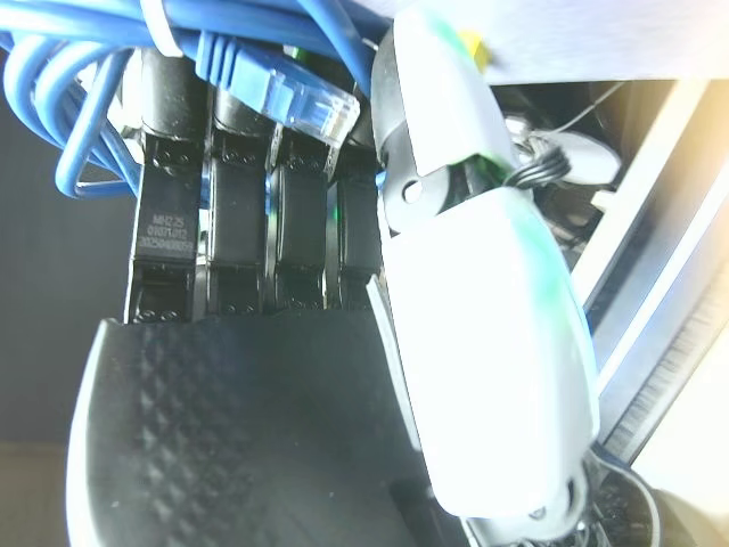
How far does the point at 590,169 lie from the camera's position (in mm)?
994

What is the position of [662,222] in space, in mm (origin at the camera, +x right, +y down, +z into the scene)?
(400, -97, 474)

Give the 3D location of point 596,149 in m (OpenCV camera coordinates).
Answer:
(0.620, -0.391, 0.955)

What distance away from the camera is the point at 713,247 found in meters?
0.427

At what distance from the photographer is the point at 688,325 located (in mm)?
428

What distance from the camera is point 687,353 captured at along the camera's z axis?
0.421 meters

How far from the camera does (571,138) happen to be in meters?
0.994

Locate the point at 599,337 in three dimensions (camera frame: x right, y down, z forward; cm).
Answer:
(32.4, 6.0, 49.6)

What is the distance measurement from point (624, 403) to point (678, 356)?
87 millimetres

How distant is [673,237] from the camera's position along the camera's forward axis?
1.512ft

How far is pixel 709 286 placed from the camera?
0.422 meters

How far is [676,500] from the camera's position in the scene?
0.390m

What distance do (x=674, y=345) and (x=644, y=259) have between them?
0.400 feet

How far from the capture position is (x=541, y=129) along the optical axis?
100.5 centimetres
